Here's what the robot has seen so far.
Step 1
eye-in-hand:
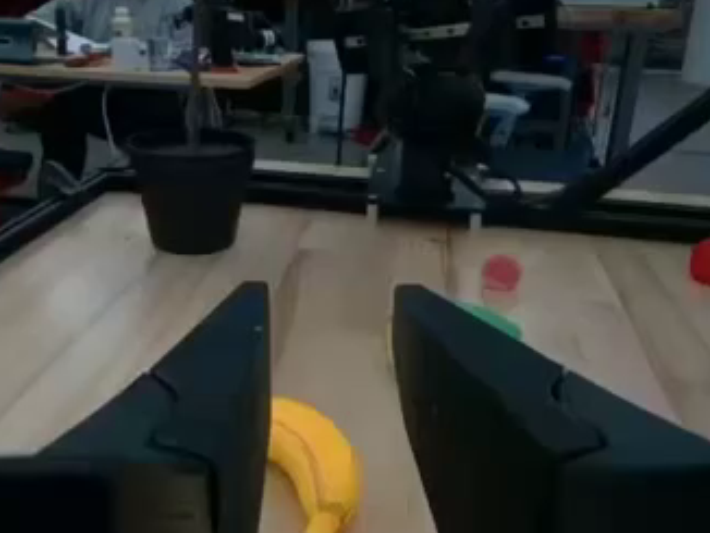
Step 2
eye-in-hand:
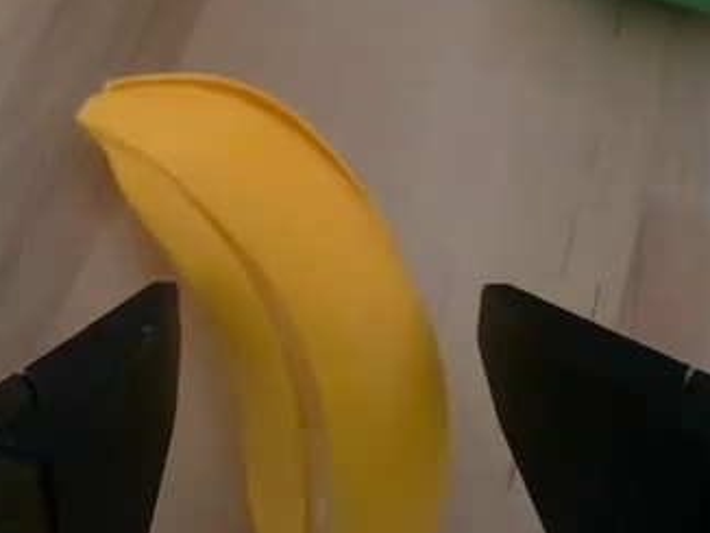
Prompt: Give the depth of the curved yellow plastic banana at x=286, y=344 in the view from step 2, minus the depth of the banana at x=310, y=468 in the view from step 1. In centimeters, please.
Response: -22.6 cm

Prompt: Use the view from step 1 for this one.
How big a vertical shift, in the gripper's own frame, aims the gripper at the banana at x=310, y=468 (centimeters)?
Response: 18.1 cm down

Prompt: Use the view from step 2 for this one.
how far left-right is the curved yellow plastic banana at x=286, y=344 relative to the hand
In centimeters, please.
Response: 0.7 cm left

